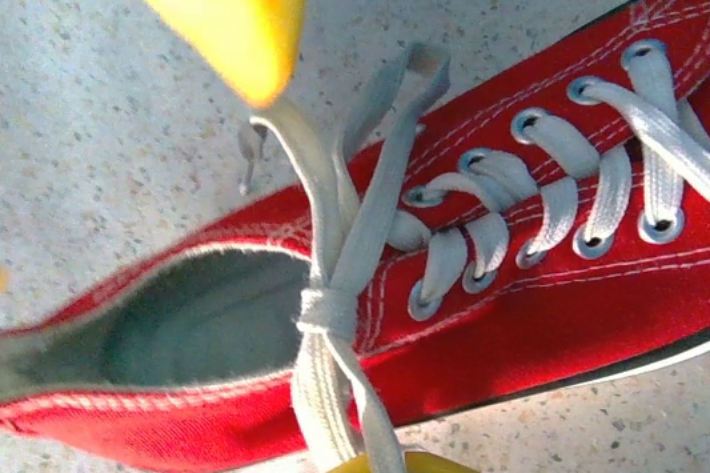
- Does the knot sit sideways between the red shoe and the image's left edge?
Options: yes | no
- yes
- Would a leftward swipe starting at the knot, as seen by the camera, head toward the red shoe?
Options: yes | no
- no
